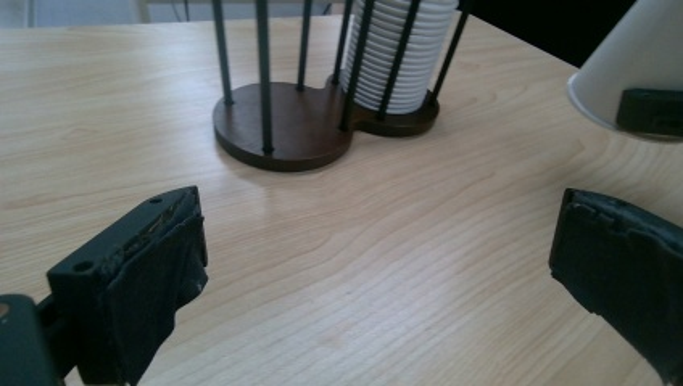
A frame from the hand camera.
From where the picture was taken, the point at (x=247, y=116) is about 26.1cm away.
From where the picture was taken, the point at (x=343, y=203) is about 22.9cm away.
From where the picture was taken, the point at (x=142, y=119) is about 25.9cm away.
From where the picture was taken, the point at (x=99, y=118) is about 25.2cm away.
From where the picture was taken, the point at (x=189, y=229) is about 7.9cm away.
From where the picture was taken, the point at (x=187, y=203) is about 8.1cm away.
